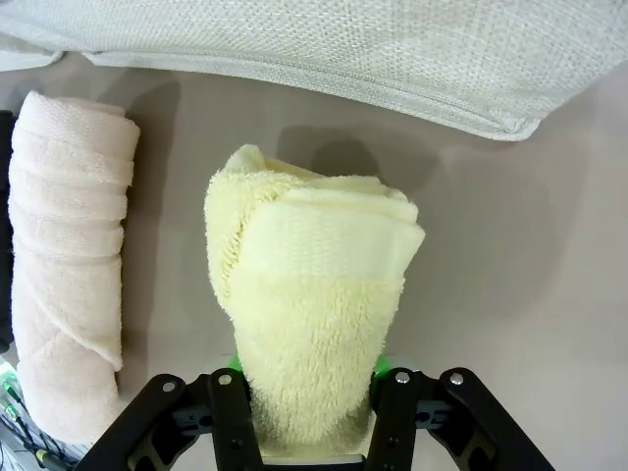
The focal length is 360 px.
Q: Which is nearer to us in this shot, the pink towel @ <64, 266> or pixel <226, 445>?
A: pixel <226, 445>
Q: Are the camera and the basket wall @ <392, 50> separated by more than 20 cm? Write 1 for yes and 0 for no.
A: 0
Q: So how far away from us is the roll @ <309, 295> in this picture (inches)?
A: 3.8
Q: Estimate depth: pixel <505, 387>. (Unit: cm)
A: 16.0
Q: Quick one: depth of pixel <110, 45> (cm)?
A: 12.0
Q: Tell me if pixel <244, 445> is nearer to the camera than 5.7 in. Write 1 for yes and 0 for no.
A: 1
